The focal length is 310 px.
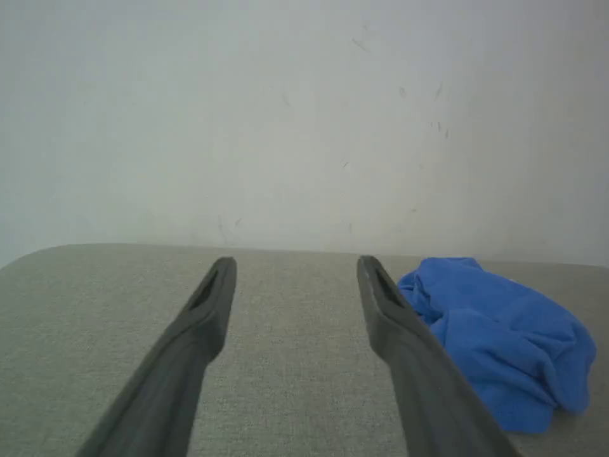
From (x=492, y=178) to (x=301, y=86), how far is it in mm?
403

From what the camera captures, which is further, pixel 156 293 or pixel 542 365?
pixel 156 293

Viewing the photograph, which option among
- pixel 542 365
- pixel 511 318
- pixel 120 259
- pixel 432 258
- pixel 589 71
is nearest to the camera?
pixel 542 365

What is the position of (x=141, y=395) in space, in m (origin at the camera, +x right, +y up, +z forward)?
(-0.030, -0.031, 0.058)

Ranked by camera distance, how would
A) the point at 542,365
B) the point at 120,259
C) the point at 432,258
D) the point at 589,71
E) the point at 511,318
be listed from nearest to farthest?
the point at 542,365
the point at 511,318
the point at 432,258
the point at 120,259
the point at 589,71

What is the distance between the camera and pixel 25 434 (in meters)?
0.218

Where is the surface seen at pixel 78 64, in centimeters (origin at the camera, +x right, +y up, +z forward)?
(-36.2, 26.3, 48.6)

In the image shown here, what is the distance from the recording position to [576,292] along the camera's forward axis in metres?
0.439

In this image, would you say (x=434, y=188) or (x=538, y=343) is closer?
(x=538, y=343)

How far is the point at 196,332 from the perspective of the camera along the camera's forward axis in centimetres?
7.5

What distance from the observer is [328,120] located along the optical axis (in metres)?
0.539

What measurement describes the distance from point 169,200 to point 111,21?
0.982ft

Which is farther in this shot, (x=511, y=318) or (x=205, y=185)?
(x=205, y=185)

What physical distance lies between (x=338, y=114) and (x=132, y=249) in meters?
0.397

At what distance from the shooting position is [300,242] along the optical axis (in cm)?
64.1

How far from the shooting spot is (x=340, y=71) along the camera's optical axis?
506mm

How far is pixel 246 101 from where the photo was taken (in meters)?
0.521

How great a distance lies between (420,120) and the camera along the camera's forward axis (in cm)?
54.5

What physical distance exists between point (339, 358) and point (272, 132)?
1.289 feet

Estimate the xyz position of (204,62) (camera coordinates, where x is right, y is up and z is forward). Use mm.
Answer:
(-160, 266, 493)

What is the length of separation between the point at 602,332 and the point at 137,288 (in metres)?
0.558

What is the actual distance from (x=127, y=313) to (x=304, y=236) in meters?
0.362

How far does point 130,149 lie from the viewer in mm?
548
